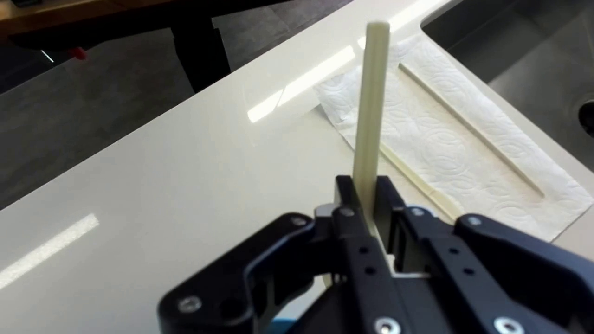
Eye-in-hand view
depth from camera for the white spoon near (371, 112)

Roughly 5.9in from the viewpoint.

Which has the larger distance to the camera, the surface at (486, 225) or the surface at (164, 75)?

Farther: the surface at (164, 75)

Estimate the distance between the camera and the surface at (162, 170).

Maybe 14.6in.

